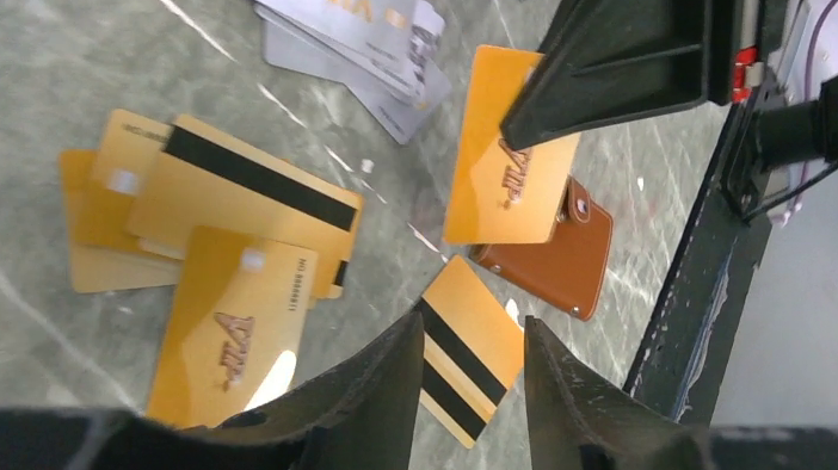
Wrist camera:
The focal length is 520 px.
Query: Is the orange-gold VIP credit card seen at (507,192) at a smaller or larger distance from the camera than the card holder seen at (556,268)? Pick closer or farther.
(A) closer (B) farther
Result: A
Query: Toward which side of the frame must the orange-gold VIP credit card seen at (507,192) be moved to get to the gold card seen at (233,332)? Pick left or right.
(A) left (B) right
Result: A
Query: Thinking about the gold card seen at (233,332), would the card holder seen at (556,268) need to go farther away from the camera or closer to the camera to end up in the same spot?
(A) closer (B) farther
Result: A
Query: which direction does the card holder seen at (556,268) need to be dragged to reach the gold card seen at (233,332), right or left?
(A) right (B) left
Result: B
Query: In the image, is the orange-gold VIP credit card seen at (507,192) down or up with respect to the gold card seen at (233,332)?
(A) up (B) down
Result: A
